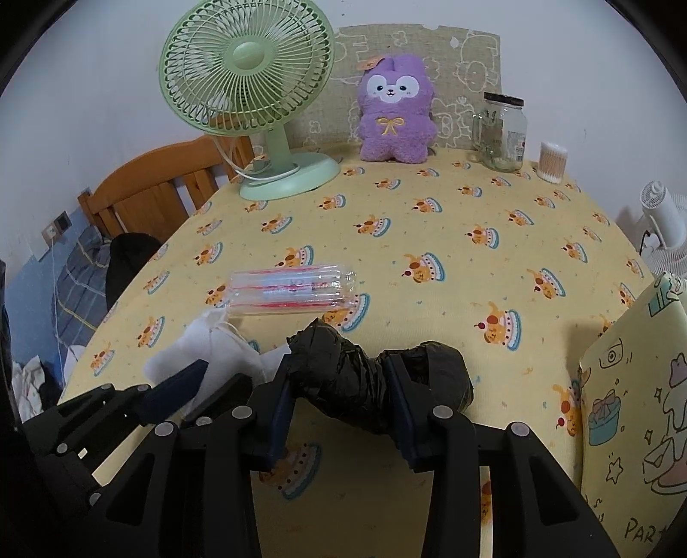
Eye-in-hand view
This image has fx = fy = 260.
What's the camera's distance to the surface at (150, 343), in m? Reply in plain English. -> The distance between the lens and the surface at (150, 343) is 0.199 m.
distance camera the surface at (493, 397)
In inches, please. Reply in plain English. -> In this image, the depth of the surface at (493, 397) is roughly 5.2 in.
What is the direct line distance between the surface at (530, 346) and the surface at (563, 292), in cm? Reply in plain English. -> The 3D distance between the surface at (530, 346) and the surface at (563, 292) comes to 7.9 cm.
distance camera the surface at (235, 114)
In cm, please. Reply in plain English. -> From the lens, the surface at (235, 114) is about 24.0 cm away.
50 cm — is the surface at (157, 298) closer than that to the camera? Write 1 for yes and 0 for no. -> 1
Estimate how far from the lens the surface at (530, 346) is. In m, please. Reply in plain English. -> The z-distance from the camera to the surface at (530, 346) is 0.148 m.
